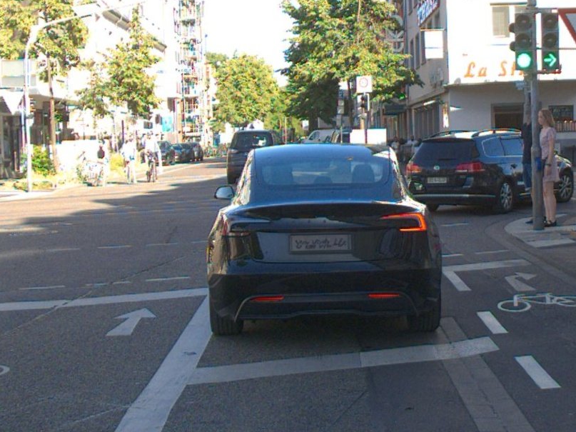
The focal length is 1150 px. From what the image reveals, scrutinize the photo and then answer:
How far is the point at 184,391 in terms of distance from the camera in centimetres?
726

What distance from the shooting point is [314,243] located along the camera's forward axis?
8.13 meters

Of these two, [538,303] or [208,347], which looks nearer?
[208,347]

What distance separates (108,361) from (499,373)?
2.77 m

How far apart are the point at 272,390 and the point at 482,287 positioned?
449 centimetres

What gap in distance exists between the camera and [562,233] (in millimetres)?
15828

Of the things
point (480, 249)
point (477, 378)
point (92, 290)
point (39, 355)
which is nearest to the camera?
point (477, 378)

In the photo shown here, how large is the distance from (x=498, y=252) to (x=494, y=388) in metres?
7.24

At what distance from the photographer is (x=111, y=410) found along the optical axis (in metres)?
6.83

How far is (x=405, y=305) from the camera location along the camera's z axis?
27.1 ft

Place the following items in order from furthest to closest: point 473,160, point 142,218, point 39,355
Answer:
point 142,218, point 473,160, point 39,355

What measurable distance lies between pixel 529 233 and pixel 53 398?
33.6ft

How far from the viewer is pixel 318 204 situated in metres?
8.27

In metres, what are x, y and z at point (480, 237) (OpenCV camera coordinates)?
(2.77, 0.30, 16.49)

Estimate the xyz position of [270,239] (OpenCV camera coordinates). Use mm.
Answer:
(-124, 156, 8201)

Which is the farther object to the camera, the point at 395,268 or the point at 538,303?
the point at 538,303

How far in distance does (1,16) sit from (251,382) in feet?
129

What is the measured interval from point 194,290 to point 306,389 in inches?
194

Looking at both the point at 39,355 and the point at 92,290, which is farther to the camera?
the point at 92,290

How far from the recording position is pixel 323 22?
48923 millimetres

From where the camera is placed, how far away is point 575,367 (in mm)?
7550

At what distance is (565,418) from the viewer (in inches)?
252

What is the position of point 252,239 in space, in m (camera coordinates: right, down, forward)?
(-0.25, 0.16, 8.37)
